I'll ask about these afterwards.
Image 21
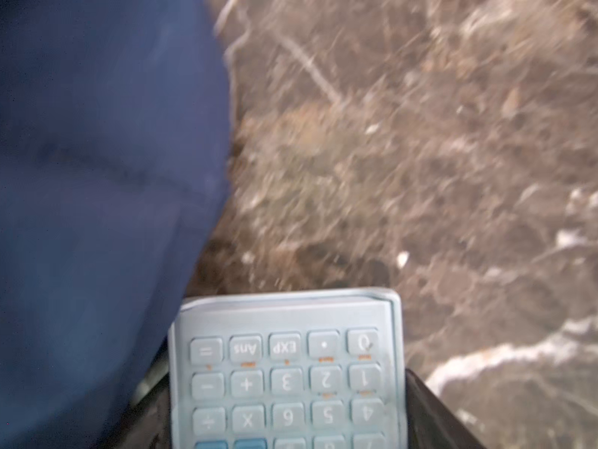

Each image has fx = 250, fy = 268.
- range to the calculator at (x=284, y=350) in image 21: 82 millimetres.
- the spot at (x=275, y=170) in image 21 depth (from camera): 101 millimetres.
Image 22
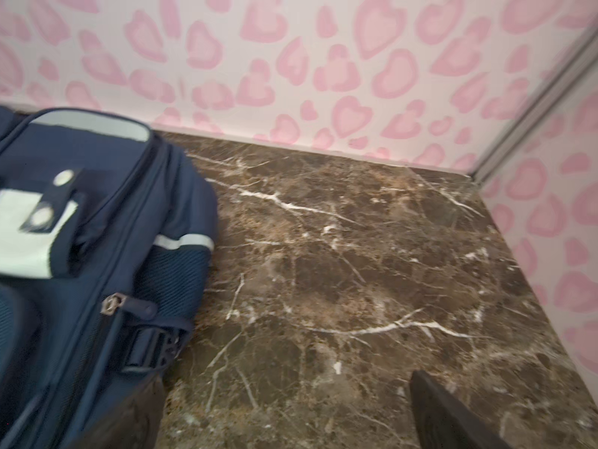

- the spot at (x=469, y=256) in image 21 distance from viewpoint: 105 millimetres.
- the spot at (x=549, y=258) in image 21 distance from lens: 107 millimetres.
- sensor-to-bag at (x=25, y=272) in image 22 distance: 161 millimetres.
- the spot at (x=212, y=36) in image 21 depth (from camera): 101 millimetres.
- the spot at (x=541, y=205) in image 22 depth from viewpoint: 444 millimetres.
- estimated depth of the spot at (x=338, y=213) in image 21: 102 millimetres.
